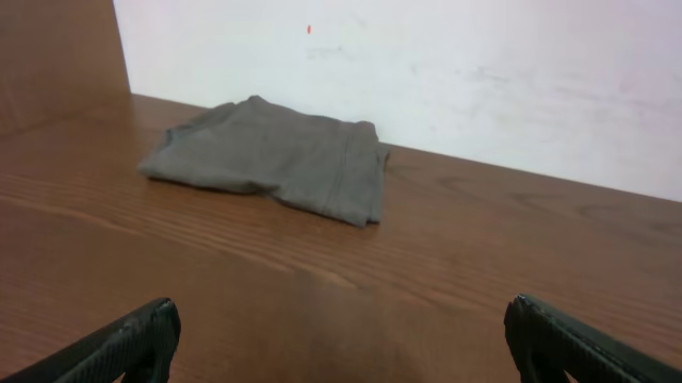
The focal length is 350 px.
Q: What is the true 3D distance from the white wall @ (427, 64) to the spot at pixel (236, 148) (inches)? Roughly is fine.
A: 12 inches.
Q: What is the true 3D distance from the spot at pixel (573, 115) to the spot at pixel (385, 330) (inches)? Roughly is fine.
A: 18 inches.
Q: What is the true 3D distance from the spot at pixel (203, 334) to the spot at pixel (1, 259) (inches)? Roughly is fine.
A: 8 inches.
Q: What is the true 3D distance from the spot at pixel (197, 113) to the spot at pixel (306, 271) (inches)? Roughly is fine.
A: 17 inches.
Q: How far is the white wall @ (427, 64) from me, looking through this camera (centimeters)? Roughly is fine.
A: 52 centimeters.
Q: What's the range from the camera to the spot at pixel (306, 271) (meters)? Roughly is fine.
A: 0.33 meters.
